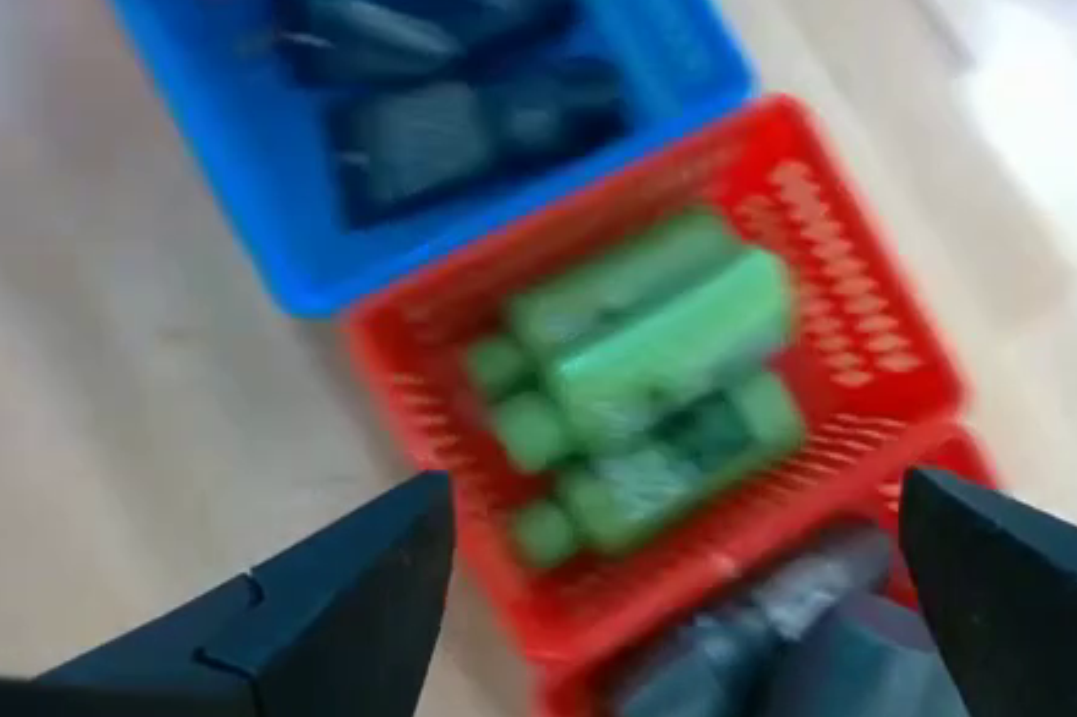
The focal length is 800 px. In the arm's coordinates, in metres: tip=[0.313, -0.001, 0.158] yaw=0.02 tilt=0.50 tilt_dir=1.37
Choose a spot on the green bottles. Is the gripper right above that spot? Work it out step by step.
Green bottles: pixel (637, 382)
Where the gripper would land: (602, 499)
Gap right in the image ≈ 0.008 m
Gap up in the image ≈ 0.034 m
Image right, in the arm's axes = (cos(yaw), sin(yaw)) = (cos(0.02), sin(0.02)) = (1.000, 0.020)
Image up, in the arm's axes = (-sin(yaw), cos(yaw)) = (-0.020, 1.000)
Move = gap right * image right + gap up * image up = 0.008 * (1.000, 0.020) + 0.034 * (-0.020, 1.000) = (0.007, 0.034) m
Goal = tip + move = (0.313, -0.001) + (0.007, 0.034) = (0.320, 0.033) m
Distance to move = sqrt(0.007^2 + 0.034^2) = 0.035 m
Lined up (within 0.02 m)? 0.035 >= 0.02, so no
